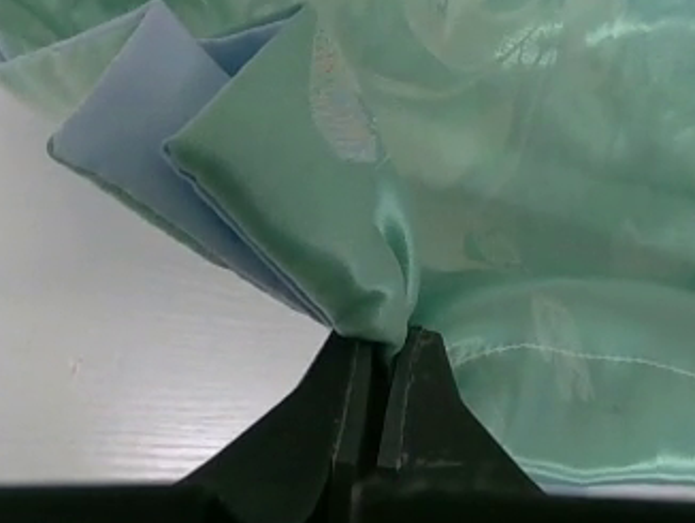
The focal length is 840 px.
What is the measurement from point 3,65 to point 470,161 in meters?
0.192

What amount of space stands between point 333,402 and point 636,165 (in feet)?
1.176

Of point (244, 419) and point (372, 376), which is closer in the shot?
point (372, 376)

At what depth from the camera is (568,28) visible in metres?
0.380

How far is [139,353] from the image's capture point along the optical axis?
0.334 m

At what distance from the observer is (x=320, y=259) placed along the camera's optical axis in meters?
0.130

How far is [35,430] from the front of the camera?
0.324 meters

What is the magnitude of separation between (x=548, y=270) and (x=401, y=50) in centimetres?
12.7

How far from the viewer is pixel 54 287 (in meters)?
0.313

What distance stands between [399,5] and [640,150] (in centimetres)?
16.1

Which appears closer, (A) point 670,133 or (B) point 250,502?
(B) point 250,502

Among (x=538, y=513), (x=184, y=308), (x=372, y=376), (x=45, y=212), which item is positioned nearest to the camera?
(x=538, y=513)

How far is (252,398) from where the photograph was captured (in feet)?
1.181

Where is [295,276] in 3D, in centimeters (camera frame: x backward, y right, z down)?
(-13.1, -0.8, 0.2)

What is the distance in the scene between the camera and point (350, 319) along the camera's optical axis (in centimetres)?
13.2

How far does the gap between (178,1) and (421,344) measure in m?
0.214

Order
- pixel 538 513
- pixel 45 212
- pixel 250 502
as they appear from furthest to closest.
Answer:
pixel 45 212 → pixel 250 502 → pixel 538 513

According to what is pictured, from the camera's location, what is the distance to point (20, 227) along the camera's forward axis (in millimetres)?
303

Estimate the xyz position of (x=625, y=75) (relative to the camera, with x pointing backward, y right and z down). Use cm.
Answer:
(-40.3, 13.8, -9.2)

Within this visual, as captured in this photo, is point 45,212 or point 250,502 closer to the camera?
point 250,502

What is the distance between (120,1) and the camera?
0.295 metres

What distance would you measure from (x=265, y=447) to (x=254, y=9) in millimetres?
251

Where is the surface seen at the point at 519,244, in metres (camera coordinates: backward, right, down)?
(-0.387, 0.081, -0.008)
